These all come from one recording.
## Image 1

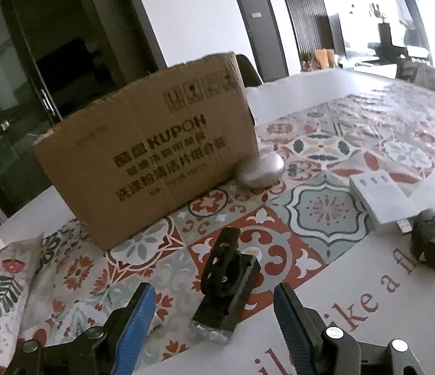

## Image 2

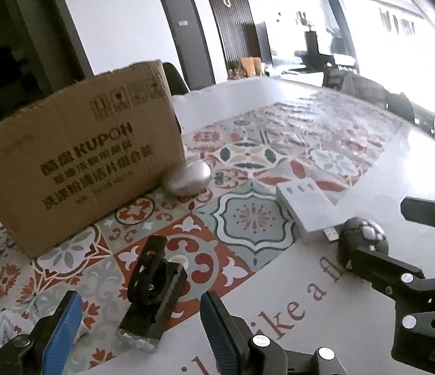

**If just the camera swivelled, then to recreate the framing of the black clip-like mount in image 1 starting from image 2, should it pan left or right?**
left

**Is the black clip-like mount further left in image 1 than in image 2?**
no

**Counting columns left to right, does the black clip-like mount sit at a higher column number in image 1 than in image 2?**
yes

